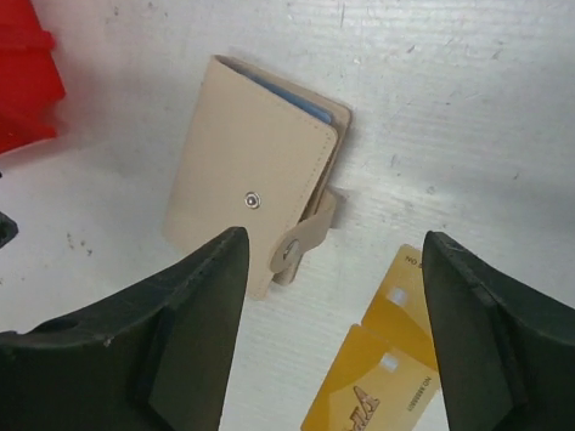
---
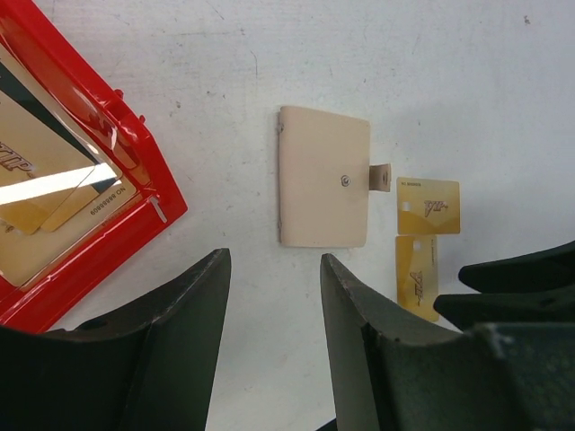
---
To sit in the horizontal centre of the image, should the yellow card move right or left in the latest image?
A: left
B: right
A
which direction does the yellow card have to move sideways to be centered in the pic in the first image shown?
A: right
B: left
B
